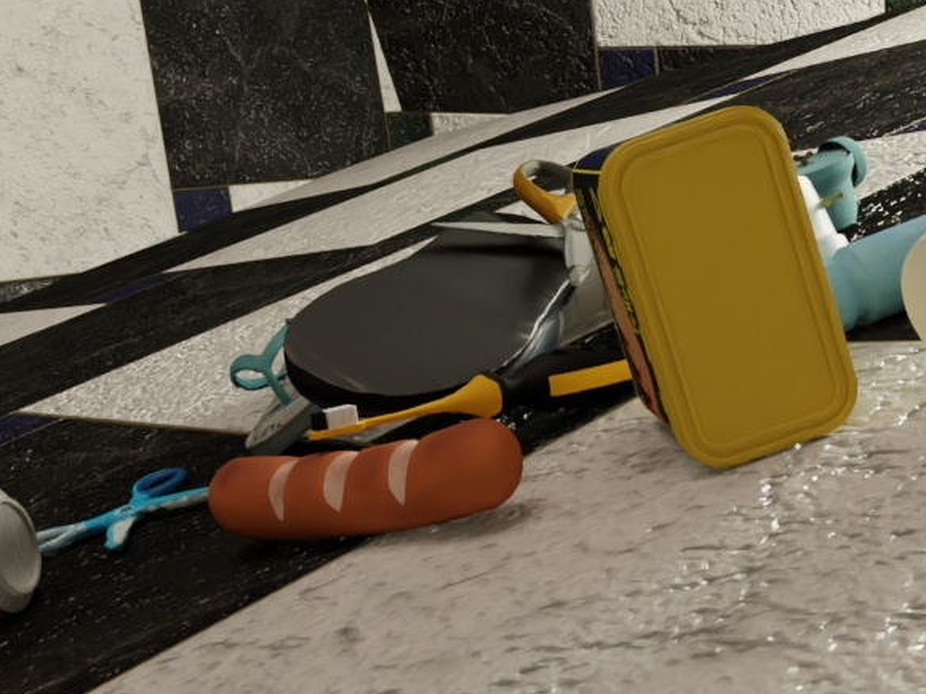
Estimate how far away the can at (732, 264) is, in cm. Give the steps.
Edges: (668, 125), (770, 455)
Real size ≈ 14.7 cm
Size in pixels = √((770 − 668)² + (455 − 125)²) = 345 px
Focal length ≈ 1470 px
Depth = focal length × real size ÷ size in pixels = 1470 × 14.7 ÷ 345 = 62.6 cm
